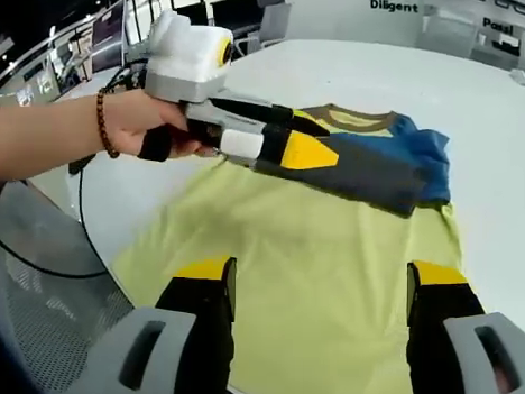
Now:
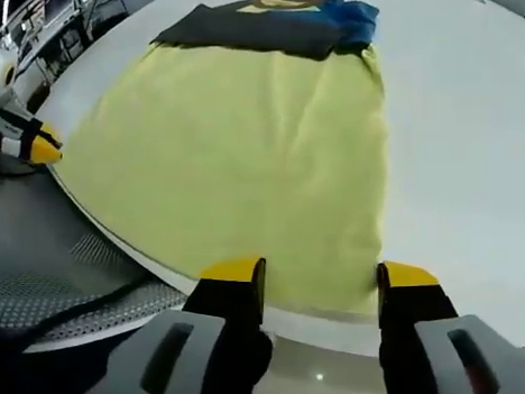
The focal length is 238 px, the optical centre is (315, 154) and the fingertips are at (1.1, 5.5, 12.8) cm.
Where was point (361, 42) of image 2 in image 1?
[442, 197]
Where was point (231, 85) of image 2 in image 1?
[324, 244]
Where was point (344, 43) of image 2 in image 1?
[427, 196]
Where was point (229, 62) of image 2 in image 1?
[314, 207]
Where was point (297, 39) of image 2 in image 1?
[383, 190]
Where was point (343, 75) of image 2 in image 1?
[427, 237]
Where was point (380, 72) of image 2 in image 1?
[458, 233]
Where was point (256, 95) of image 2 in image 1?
[351, 261]
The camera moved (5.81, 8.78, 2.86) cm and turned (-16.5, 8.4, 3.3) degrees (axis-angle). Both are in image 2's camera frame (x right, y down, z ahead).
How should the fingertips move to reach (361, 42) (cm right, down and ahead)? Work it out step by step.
In image 1: (442, 197)
Lens distortion: too large to triangulate
Estimated depth ~ 23.4 cm
Right of the camera ~ 5.0 cm
Down from the camera ~ -12.2 cm
From the fingertips = (right, down, depth) - fingertips = (5.0, -12.2, 23.4) - (1.1, 5.5, 12.8) = (3.9, -17.7, 10.6) cm
Is that point where the fingertips would close? no
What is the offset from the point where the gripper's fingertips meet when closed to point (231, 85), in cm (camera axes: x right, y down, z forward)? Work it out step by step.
In image 1: (324, 244)
Lens distortion: too large to triangulate
Estimated depth ~ 21.2 cm
Right of the camera ~ -8.1 cm
Down from the camera ~ -6.6 cm
From the fingertips = (right, down, depth) - fingertips = (-8.1, -6.6, 21.2) - (1.1, 5.5, 12.8) = (-9.2, -12.1, 8.4) cm
Is that point where the fingertips would close? no
